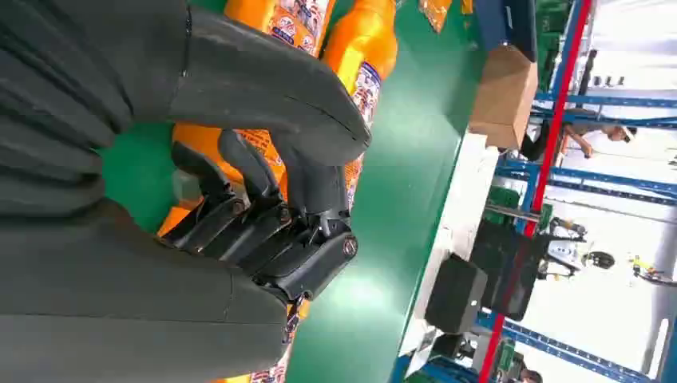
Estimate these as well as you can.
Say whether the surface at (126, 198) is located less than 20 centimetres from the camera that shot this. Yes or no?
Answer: No.
